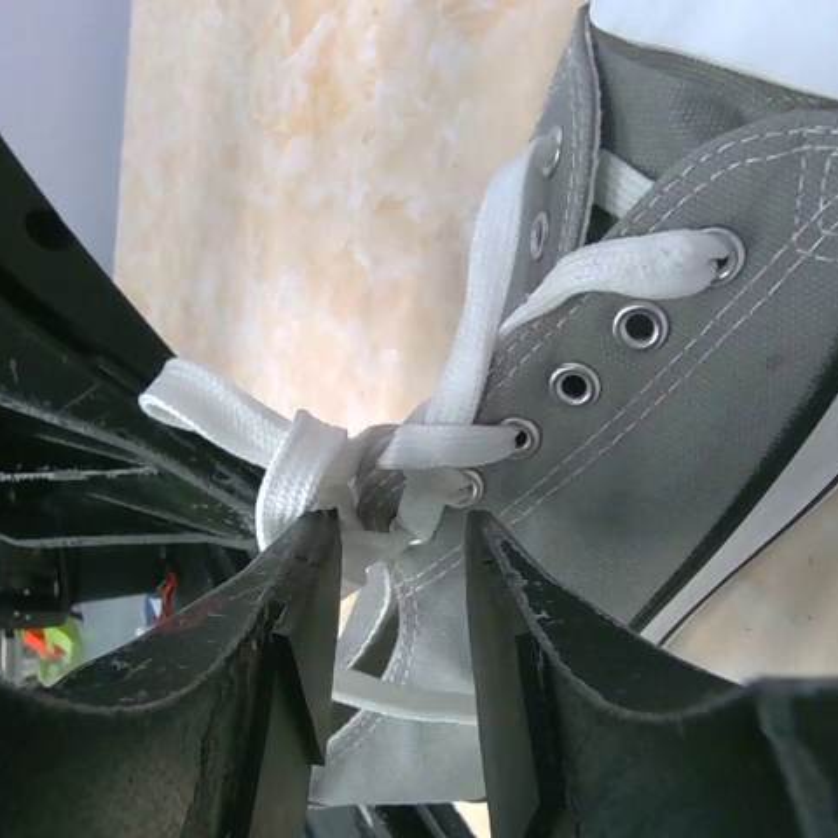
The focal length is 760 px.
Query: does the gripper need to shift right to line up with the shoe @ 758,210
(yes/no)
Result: yes
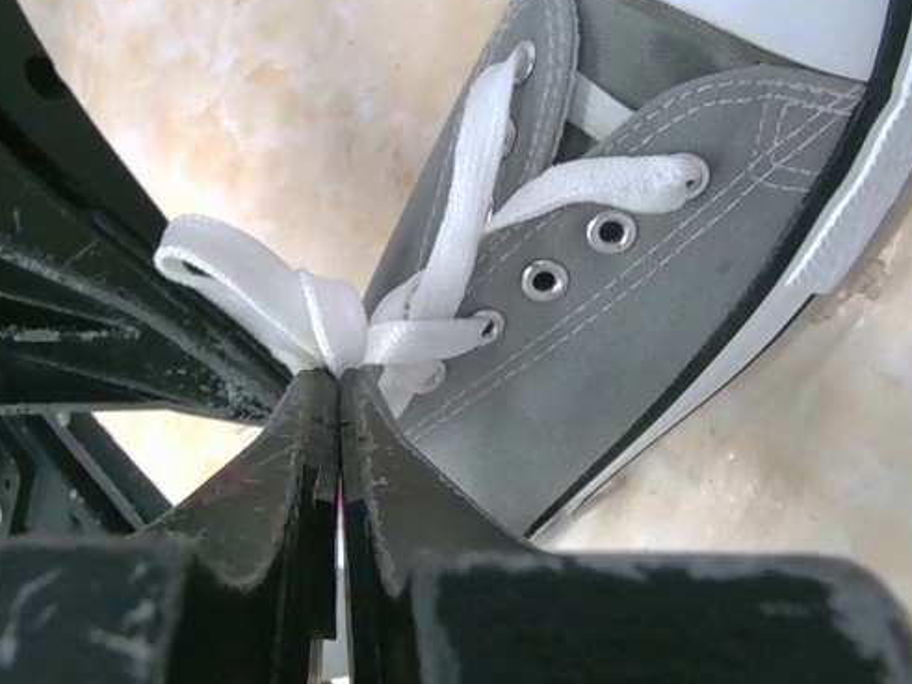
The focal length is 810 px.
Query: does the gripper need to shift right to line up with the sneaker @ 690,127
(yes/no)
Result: yes
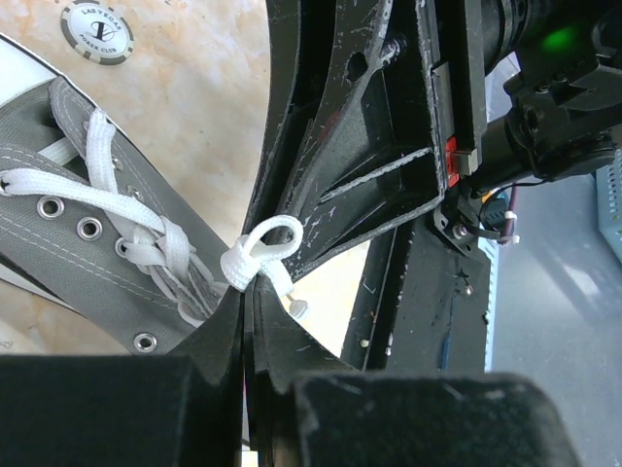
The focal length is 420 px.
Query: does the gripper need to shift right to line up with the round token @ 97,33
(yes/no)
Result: no
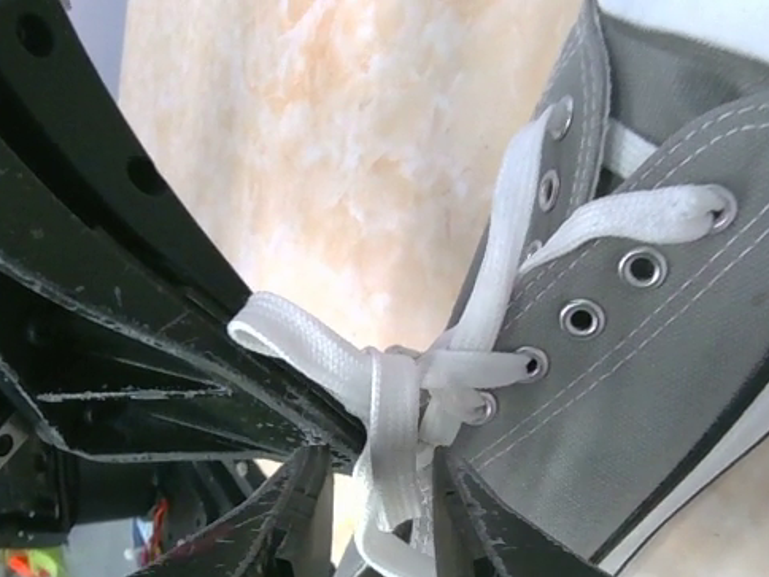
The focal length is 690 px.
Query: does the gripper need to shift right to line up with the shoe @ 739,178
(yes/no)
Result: yes
